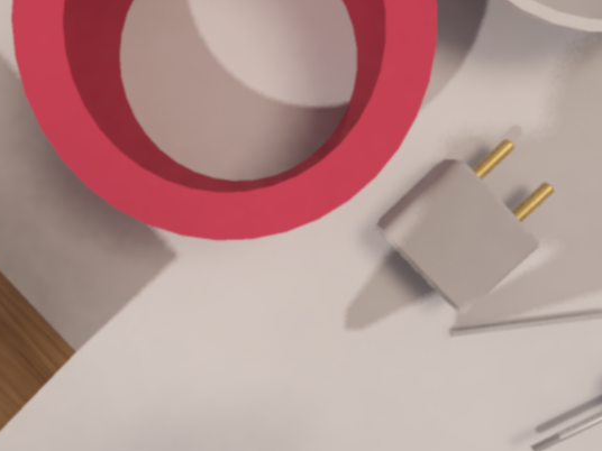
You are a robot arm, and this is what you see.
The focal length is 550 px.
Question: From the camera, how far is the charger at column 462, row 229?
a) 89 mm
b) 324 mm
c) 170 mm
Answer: c

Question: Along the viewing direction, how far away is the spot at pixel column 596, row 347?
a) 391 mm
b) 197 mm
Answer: b

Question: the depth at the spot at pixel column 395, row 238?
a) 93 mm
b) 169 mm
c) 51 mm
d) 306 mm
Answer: b

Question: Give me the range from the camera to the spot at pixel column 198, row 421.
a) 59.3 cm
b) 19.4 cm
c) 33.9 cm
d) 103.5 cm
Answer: b

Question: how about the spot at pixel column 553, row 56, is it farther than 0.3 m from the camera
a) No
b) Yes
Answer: a

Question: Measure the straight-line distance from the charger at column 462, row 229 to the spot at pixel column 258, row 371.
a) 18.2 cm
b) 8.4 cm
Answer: b

